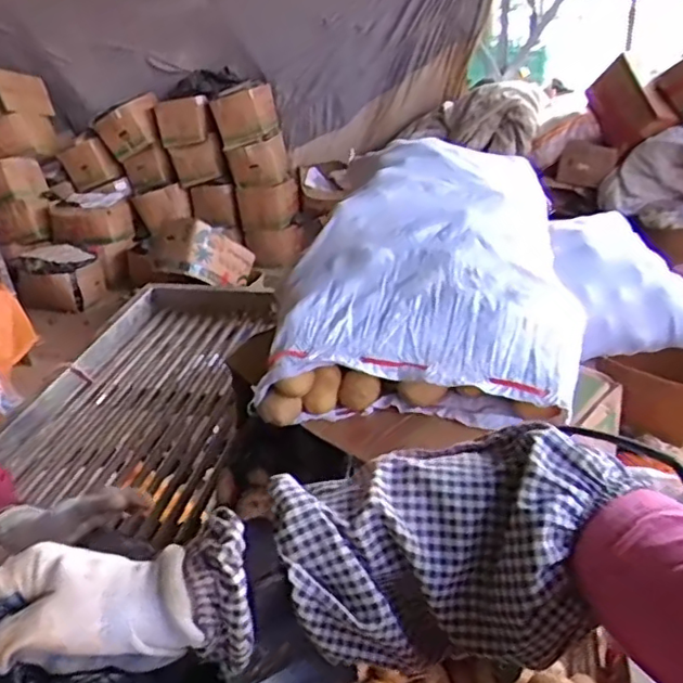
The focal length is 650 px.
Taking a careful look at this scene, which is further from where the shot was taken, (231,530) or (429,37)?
(429,37)

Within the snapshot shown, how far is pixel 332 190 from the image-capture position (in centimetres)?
252.0

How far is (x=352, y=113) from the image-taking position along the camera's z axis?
94.71 inches

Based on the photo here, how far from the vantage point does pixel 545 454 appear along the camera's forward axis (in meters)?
0.36

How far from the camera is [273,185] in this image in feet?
8.57

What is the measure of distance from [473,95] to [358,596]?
1.68m

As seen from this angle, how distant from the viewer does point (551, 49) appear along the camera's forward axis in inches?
73.51

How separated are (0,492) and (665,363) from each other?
139.0cm

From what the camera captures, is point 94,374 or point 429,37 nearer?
point 94,374

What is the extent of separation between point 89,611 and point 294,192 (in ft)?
7.89

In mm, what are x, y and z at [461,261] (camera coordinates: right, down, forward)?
(132, -88, 723)

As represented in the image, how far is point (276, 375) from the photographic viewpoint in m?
0.73

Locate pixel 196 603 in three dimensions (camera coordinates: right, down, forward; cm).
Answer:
(-7.4, 13.4, 33.6)

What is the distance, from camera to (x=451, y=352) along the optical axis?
67.8cm

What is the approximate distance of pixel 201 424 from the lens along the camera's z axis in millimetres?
1151

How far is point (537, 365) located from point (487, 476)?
32.1cm

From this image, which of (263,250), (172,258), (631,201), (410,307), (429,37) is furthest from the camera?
(263,250)

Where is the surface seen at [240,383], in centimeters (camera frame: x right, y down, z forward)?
(-13.3, 5.5, 85.9)

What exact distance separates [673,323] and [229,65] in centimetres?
218.4

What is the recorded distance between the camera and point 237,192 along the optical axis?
2.68m

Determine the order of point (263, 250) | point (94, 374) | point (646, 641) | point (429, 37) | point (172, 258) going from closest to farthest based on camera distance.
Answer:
point (646, 641), point (94, 374), point (429, 37), point (172, 258), point (263, 250)

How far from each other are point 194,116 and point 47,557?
252.9cm
